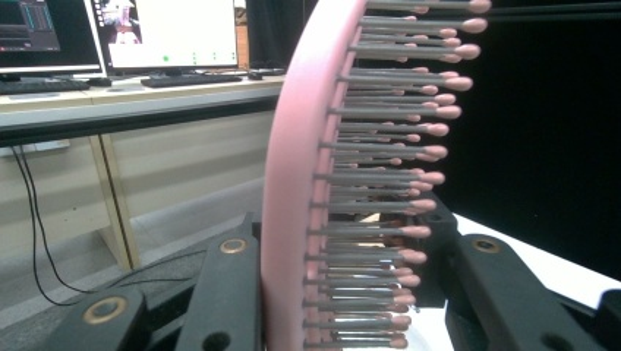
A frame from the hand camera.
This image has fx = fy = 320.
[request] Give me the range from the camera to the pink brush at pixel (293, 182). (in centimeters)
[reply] Relative to the camera, the pink brush at pixel (293, 182) sits at a depth of 6 cm.
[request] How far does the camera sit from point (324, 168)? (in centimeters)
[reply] Point (324, 168) is at a depth of 7 cm.
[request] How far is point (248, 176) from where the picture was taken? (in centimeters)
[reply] The z-distance from the camera to point (248, 176) is 163 cm.
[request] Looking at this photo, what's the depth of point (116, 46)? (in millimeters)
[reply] The distance between the lens and point (116, 46) is 1313 mm.
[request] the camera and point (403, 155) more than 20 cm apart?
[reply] no
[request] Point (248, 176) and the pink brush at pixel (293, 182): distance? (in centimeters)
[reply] The vector from point (248, 176) to the pink brush at pixel (293, 182) has a length of 160 cm.
